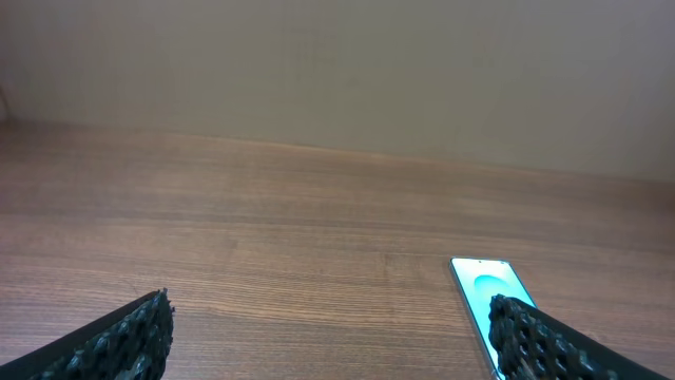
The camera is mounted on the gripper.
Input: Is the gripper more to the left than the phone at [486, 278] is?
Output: yes
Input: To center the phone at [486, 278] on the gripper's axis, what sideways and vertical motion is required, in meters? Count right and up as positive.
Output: [0.158, -0.170]
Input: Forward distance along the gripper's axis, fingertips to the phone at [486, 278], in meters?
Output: 0.214
